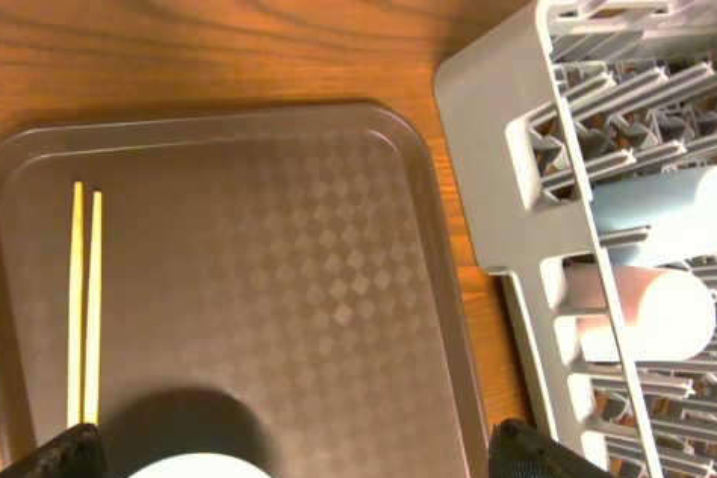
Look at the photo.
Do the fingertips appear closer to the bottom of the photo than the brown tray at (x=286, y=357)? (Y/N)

Y

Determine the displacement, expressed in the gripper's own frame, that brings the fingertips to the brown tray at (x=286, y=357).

left: 0.3in, then down: 4.7in, then forward: 7.7in

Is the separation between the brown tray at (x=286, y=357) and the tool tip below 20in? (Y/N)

Y

